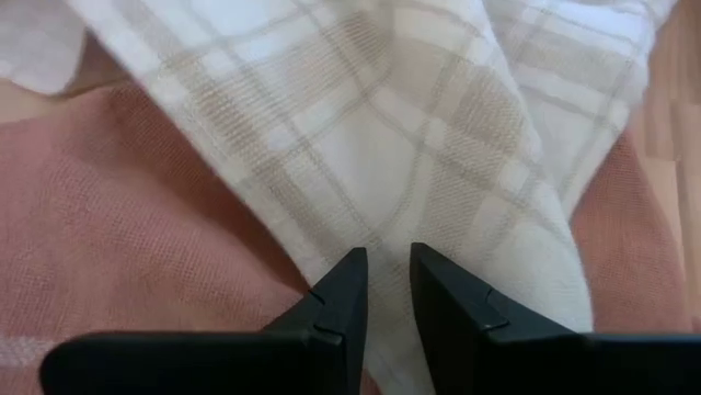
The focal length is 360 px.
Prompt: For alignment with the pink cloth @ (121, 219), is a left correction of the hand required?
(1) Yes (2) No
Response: 1

